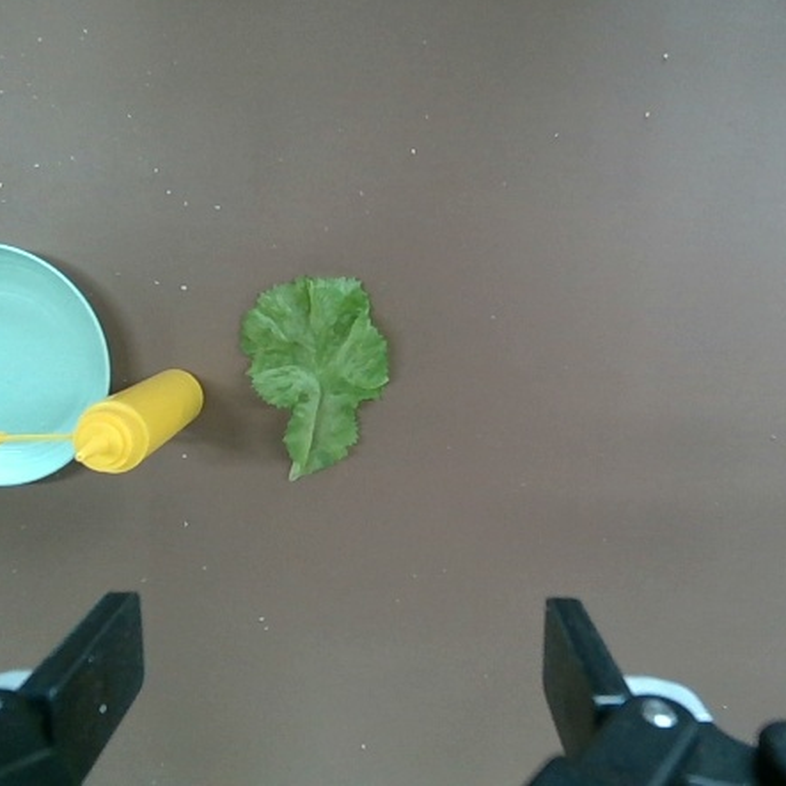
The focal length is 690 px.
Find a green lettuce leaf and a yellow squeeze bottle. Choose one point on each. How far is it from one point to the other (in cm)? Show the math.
Green lettuce leaf: at (313, 343), depth ≈ 55.6 cm
Yellow squeeze bottle: at (125, 426), depth ≈ 42.9 cm
Offset across the image ≈ 11.7 cm
Depth offset = 55.6 - 42.9 = 12.7 cm
Distance = sqrt(offset across the image^2 + depth offset^2) = sqrt(11.7^2 + 12.7^2) = 17.3 cm
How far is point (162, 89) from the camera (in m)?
0.540
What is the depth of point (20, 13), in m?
0.533
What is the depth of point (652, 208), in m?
0.548
